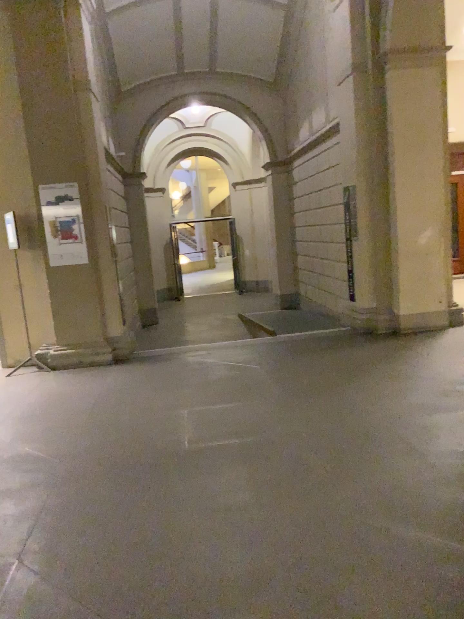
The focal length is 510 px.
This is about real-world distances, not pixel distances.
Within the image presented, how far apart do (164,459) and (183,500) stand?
1.77 ft

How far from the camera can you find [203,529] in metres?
2.47

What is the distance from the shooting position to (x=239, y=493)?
2.78 metres

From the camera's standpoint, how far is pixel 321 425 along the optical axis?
11.8 feet

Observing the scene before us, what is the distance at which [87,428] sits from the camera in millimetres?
3906

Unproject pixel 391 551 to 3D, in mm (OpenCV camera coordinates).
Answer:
(685, 1060, 2189)

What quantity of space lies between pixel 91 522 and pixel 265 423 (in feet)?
4.88

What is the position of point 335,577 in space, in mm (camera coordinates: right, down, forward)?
(421, 1104, 2059)

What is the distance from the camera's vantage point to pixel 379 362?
16.3 ft

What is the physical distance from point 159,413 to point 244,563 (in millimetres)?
2010

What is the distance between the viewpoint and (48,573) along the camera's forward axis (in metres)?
2.25

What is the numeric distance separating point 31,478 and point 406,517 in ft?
7.16

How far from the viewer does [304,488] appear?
109 inches

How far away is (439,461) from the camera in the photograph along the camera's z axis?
9.54 feet

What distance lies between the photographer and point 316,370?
16.1 feet

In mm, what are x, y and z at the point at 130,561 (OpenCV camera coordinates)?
(-447, 1150, 2285)
